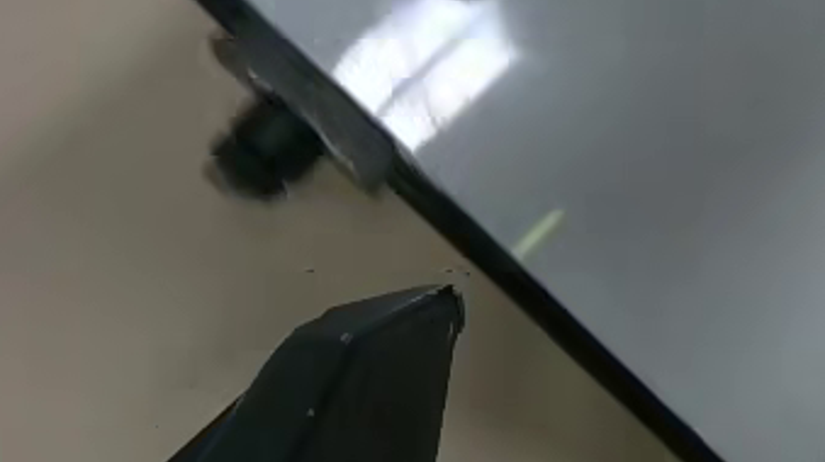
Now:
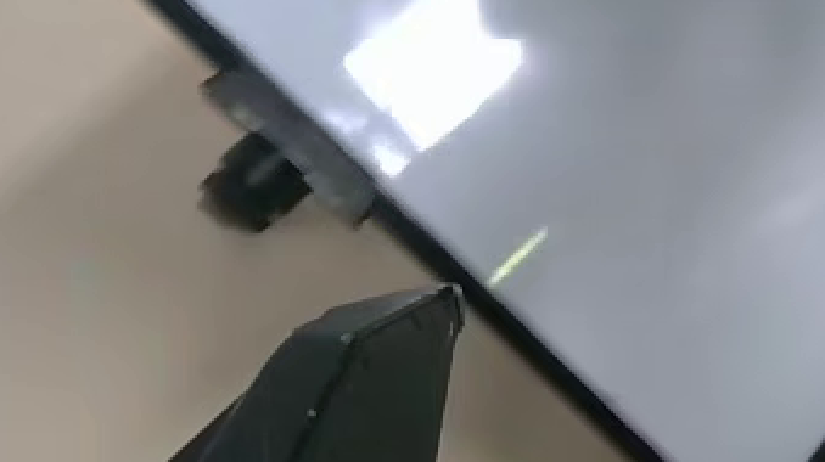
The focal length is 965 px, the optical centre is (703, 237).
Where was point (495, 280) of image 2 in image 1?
[520, 252]
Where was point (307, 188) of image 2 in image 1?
[320, 149]
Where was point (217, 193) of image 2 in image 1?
[224, 160]
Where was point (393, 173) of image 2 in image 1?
[411, 143]
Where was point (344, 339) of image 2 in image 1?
on the gripper
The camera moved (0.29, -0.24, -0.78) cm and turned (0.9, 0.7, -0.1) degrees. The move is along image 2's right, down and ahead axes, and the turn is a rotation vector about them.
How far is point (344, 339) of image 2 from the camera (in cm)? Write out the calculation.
Same point in image 1: it moves with the camera, so can't triangulate
Estimated depth ≈ 7.7 cm
